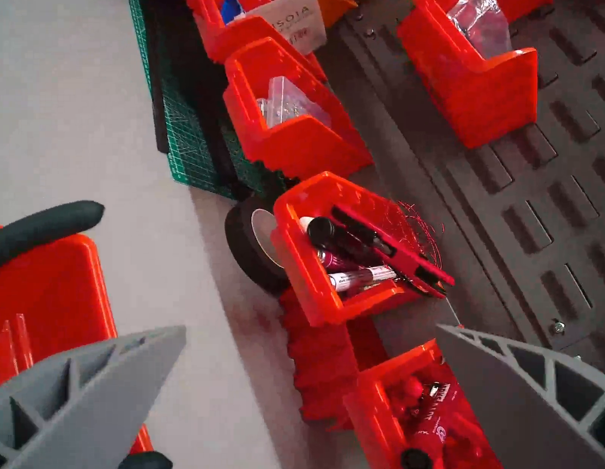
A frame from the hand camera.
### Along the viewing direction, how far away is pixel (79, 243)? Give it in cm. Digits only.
15.8

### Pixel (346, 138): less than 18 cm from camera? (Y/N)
N

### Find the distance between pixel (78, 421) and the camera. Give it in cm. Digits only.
6.2

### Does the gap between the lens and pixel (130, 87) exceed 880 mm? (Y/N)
N

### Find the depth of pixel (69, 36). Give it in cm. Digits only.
33.3

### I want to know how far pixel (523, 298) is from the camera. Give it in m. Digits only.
0.348

